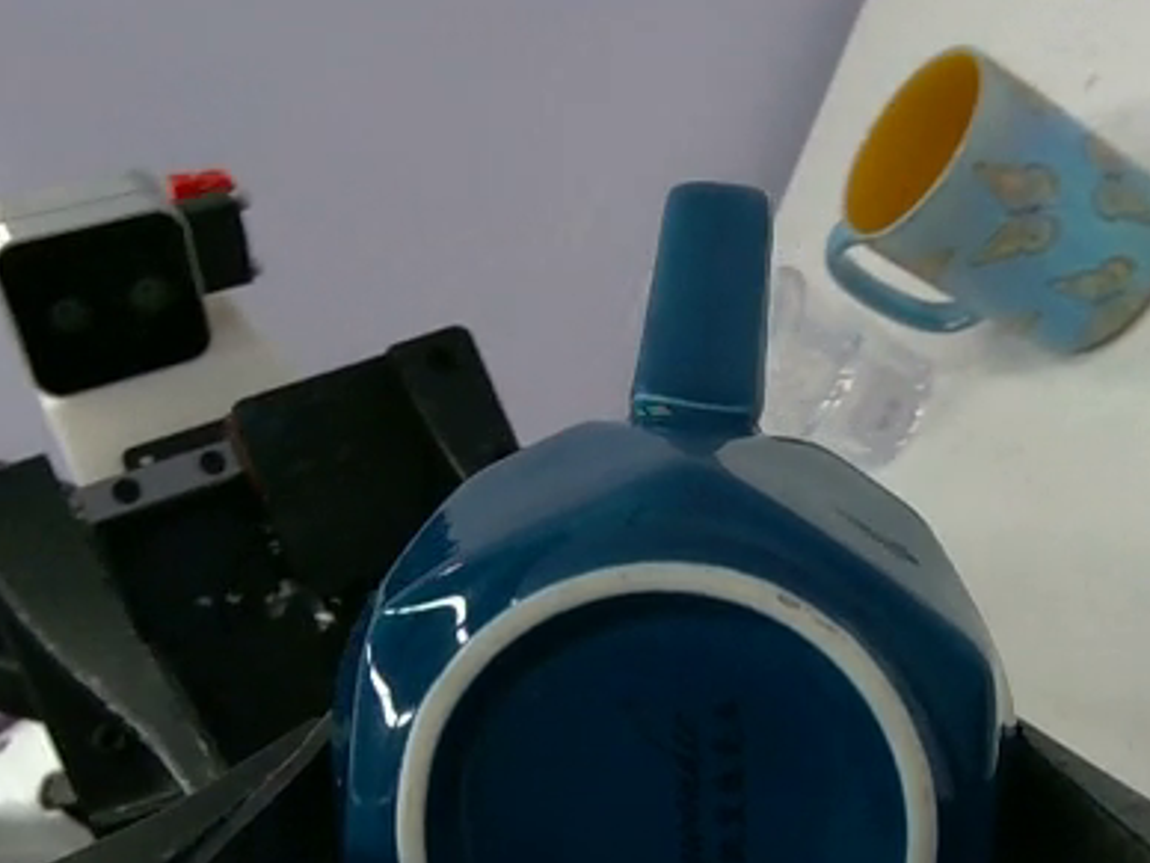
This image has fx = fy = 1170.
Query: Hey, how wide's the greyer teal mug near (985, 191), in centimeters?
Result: around 13.3 cm
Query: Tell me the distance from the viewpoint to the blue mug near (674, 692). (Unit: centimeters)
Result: around 9.8 cm
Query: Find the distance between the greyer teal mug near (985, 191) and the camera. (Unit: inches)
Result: around 17.1 in
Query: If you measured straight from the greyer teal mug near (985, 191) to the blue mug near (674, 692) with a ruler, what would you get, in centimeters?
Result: around 38.4 cm
